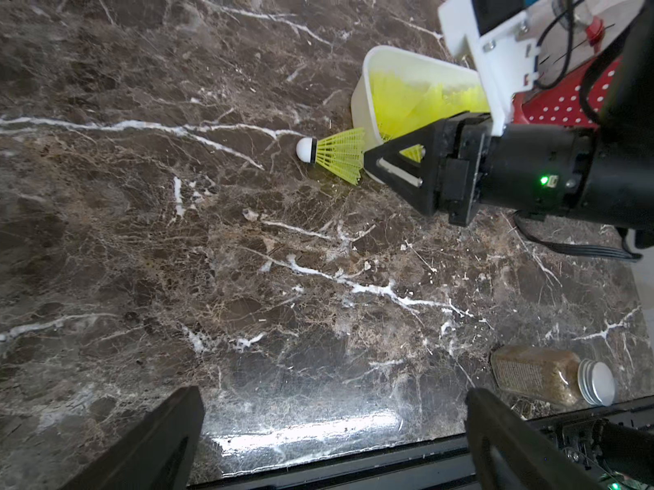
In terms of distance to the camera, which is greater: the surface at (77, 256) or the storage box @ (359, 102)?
the storage box @ (359, 102)
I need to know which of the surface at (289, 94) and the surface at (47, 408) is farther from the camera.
the surface at (289, 94)
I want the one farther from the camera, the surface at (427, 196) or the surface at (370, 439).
the surface at (370, 439)
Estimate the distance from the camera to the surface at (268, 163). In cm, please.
32.4 centimeters
